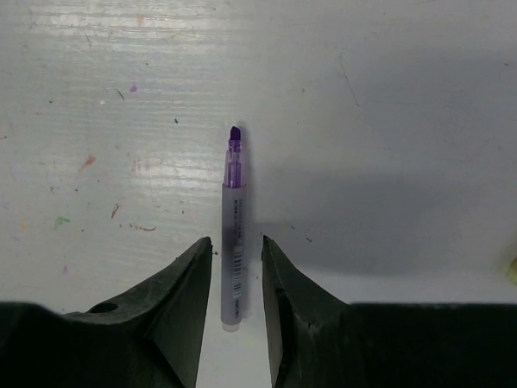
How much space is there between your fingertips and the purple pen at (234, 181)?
3 cm
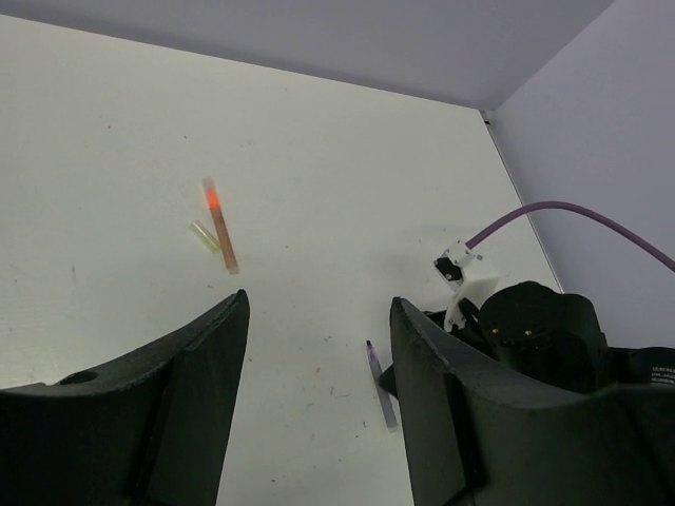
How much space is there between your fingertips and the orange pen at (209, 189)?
38 cm
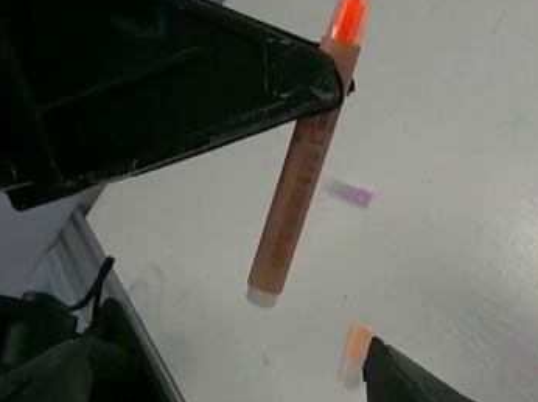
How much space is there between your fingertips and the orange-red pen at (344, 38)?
9 cm
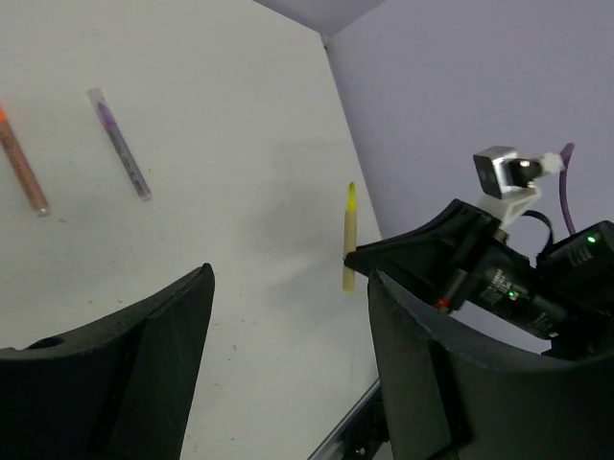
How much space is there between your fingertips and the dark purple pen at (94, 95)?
35 cm
